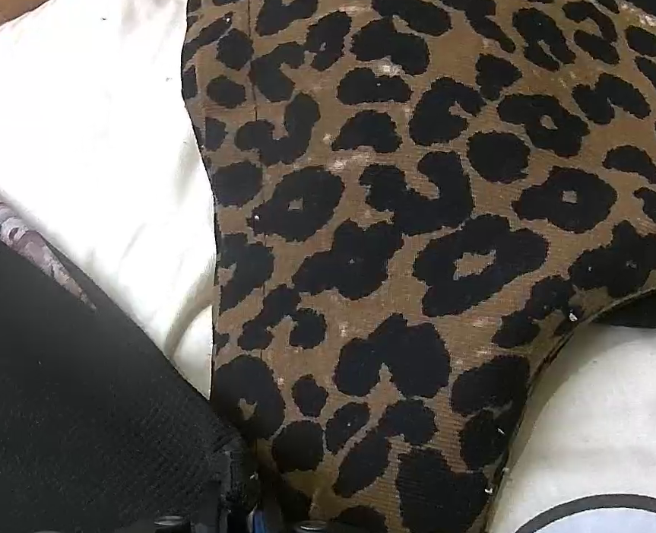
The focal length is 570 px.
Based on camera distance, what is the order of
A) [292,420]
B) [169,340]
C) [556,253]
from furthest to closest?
[169,340]
[292,420]
[556,253]

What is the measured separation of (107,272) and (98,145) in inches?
3.31

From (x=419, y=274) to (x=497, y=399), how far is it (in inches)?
1.63

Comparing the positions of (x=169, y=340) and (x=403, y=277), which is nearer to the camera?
(x=403, y=277)

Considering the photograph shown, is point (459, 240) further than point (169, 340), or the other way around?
point (169, 340)

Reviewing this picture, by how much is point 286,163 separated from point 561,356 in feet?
0.355

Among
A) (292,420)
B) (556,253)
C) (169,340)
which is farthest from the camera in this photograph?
(169,340)

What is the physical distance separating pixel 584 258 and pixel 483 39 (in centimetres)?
7.6

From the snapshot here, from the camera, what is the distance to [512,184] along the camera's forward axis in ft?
0.520

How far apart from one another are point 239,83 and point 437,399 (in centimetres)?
12.0

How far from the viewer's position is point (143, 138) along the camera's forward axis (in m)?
0.266

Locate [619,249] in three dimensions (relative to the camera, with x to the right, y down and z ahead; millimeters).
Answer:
(83, -8, 146)

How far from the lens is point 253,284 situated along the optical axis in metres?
0.185

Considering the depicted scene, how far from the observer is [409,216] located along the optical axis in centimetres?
16.6

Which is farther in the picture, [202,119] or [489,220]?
[202,119]

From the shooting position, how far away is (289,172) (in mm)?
181

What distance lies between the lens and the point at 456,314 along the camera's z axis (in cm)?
15.3

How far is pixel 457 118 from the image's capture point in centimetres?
16.4

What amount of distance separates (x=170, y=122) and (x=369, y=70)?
0.425 feet

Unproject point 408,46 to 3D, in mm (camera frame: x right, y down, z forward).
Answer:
(27, -70, 170)

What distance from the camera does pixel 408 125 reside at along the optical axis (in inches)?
6.58

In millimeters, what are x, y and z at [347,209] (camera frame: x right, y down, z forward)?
(6, -18, 173)

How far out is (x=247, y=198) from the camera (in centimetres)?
18.7
